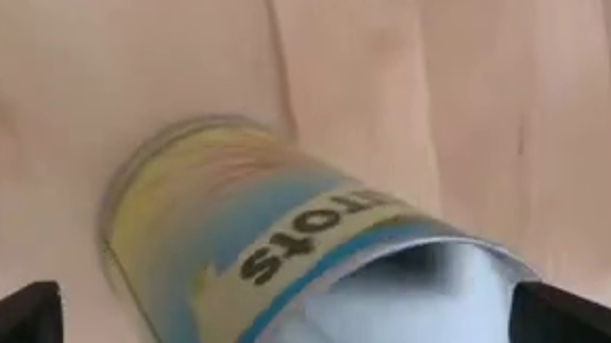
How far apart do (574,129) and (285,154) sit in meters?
0.132

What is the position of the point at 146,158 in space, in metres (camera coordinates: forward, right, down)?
(0.180, -0.043, -0.003)

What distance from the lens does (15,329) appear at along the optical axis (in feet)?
0.270

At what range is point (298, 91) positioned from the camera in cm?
19.8

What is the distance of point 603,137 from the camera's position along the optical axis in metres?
0.258

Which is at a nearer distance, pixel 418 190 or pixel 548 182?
pixel 418 190

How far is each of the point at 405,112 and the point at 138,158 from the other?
8.5cm

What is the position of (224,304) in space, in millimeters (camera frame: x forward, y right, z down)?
(115, -14, 23)

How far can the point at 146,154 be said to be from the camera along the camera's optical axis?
7.15 inches

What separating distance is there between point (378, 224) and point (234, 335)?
3.0 centimetres

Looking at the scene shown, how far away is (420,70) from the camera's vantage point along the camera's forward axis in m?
0.216

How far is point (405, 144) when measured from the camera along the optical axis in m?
0.220

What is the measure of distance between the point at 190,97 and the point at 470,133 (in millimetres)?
97

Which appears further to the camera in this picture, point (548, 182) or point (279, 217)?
point (548, 182)

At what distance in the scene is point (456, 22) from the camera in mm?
218

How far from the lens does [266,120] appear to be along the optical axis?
0.196 meters

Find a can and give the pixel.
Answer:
[300, 341]

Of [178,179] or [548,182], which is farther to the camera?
[548,182]
